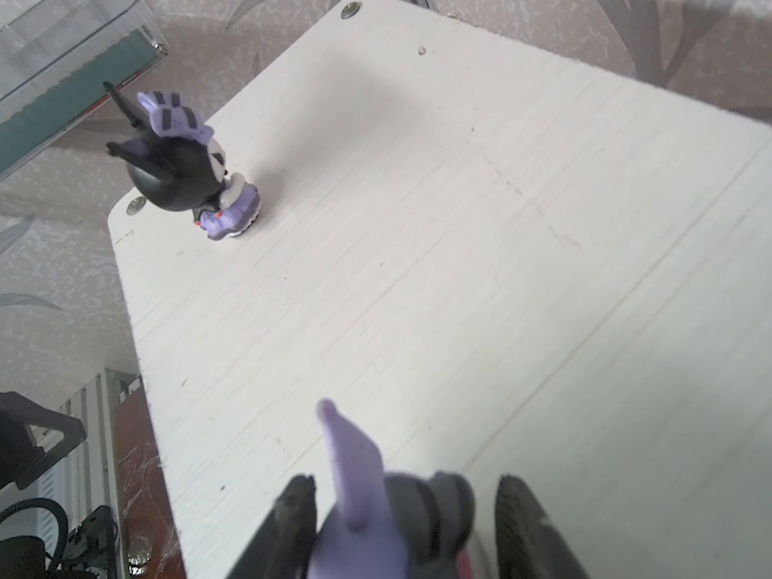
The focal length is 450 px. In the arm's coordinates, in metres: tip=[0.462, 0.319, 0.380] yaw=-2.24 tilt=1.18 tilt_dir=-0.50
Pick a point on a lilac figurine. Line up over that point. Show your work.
Lilac figurine: at (365, 543)
Where the gripper would land: (395, 495)
Offset right in the image ≈ 0.002 m
Offset up in the image ≈ -0.010 m
Image right, in the arm's axes = (cos(yaw), sin(yaw)) = (cos(-2.24), sin(-2.24)) = (-0.620, -0.784)
Image up, in the arm's axes = (-sin(yaw), cos(yaw)) = (0.784, -0.620)
Move = offset right × image right + offset up × image up = 0.002 × (-0.620, -0.784) + (-0.010) × (0.784, -0.620) = (-0.009, 0.005) m
Target = tip + move = (0.462, 0.319) + (-0.009, 0.005) = (0.453, 0.324) m
Distance to move = √((-0.009)² + 0.005²) = 0.010 m
Already lined up (within 0.02 m)? 0.010 < 0.02, so yes
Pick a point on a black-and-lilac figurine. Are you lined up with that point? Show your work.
Black-and-lilac figurine: at (178, 173)
Where the gripper would land: (395, 495)
Offset right in the image ≈ -0.076 m
Offset up in the image ≈ 0.101 m
Image right, in the arm's axes = (cos(yaw), sin(yaw)) = (cos(-2.24), sin(-2.24)) = (-0.620, -0.784)
Image up, in the arm's axes = (-sin(yaw), cos(yaw)) = (0.784, -0.620)
Move = offset right × image right + offset up × image up = -0.076 × (-0.620, -0.784) + 0.101 × (0.784, -0.620) = (0.126, -0.003) m
Target = tip + move = (0.462, 0.319) + (0.126, -0.003) = (0.588, 0.316) m
Distance to move = √(0.126² + (-0.003)²) = 0.126 m
Lined up (within 0.02 m)? 0.126 ≥ 0.02, so no
